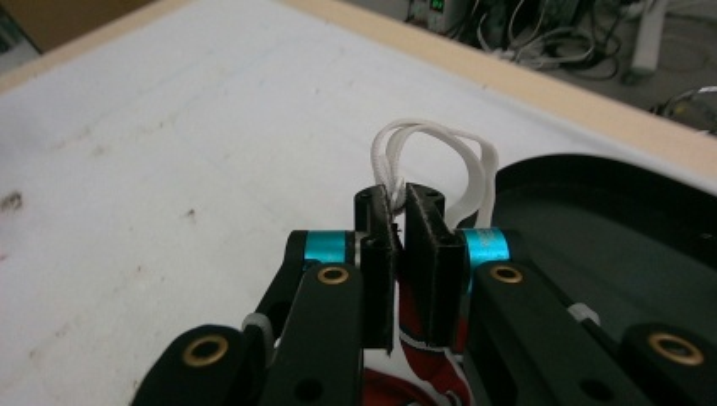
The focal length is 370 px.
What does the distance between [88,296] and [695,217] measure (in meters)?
0.377

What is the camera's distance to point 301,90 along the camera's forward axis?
345 millimetres

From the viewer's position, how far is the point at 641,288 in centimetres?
20.7

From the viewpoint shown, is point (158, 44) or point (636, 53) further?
point (636, 53)

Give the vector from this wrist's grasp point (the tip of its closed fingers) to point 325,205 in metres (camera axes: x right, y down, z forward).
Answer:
(-0.032, -0.004, 0.150)

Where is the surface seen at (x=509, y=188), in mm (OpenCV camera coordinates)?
(103, -9, 249)

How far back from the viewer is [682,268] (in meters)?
0.210

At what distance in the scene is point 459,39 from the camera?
1.476m

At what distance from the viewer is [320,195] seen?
268mm

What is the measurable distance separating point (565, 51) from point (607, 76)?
0.186 metres

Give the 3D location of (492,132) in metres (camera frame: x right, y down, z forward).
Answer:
(0.106, -0.055, 0.289)

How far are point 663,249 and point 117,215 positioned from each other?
36.8 centimetres

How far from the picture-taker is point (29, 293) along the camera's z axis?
0.242m

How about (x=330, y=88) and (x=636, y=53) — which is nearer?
(x=330, y=88)

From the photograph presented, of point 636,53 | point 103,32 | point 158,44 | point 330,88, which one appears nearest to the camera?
point 330,88

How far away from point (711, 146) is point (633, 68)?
1275 mm

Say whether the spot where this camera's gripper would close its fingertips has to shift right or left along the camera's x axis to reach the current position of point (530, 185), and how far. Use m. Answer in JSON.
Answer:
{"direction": "right", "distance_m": 0.108}

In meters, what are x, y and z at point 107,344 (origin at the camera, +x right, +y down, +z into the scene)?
(-0.149, 0.084, 0.216)

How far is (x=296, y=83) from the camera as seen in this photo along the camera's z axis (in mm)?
352

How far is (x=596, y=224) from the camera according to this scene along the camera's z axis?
233 mm

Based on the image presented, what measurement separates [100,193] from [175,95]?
123 millimetres

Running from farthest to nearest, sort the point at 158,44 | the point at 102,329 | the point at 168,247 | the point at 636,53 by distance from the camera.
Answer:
the point at 636,53, the point at 158,44, the point at 168,247, the point at 102,329

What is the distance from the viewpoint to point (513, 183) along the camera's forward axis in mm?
245

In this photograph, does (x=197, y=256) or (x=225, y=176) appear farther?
(x=225, y=176)

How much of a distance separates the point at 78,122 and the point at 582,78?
5.011ft

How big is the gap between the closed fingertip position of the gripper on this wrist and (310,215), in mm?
152

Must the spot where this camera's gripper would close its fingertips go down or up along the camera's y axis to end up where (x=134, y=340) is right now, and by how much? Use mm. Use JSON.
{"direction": "down", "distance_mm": 75}
